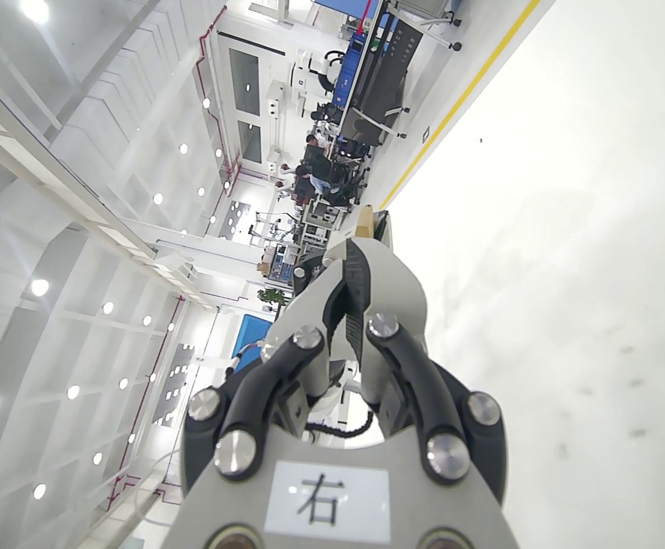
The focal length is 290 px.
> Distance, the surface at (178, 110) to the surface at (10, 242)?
~10.6 feet
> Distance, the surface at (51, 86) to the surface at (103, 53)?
~2.6 feet
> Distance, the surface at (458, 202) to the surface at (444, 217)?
~0.1 feet
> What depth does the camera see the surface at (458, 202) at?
~1.2 feet
